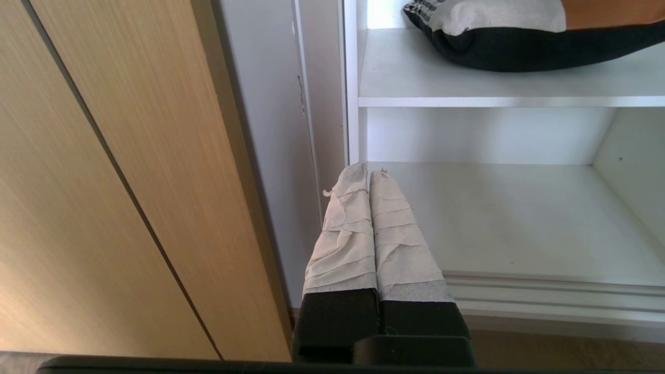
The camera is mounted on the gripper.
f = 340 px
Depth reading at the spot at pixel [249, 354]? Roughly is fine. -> 81cm
